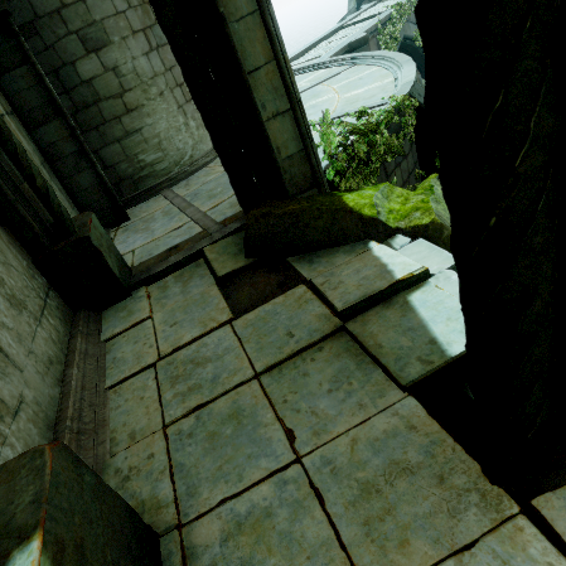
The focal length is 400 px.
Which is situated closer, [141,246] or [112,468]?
[112,468]

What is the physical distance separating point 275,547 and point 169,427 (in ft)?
4.05

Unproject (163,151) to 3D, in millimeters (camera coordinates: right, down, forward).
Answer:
(-2613, -2843, 8554)

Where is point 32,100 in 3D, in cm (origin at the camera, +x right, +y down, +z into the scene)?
(-435, -317, 664)

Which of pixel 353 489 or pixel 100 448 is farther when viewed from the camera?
pixel 100 448

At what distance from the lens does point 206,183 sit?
7910 mm

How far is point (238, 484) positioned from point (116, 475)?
97 centimetres

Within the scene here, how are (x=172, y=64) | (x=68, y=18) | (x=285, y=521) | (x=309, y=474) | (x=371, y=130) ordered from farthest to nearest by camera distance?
(x=172, y=64) → (x=68, y=18) → (x=371, y=130) → (x=309, y=474) → (x=285, y=521)

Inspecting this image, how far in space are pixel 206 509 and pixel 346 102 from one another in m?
8.62

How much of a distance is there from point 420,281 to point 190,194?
5.50 m

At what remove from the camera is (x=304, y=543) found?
6.84 feet

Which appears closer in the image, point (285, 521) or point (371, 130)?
point (285, 521)

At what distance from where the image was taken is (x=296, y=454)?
2.48 meters

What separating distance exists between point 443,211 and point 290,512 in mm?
3494

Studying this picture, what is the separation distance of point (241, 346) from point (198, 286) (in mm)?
1366

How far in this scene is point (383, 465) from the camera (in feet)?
7.44

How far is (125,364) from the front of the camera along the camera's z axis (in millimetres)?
3792

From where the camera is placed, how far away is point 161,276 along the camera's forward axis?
16.5 feet

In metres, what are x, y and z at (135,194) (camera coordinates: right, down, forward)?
(-3.22, -1.92, 8.53)

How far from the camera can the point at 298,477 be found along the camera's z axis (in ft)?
7.82

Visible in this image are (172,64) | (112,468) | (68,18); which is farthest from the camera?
(172,64)

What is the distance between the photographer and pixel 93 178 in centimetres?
735

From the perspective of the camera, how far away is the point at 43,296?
409 cm
